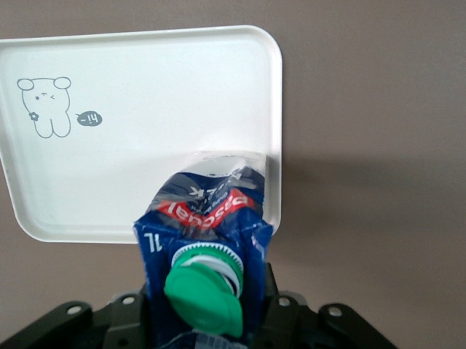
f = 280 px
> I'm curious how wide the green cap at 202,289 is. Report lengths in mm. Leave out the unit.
32
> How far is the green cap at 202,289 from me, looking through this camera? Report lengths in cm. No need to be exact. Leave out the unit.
11
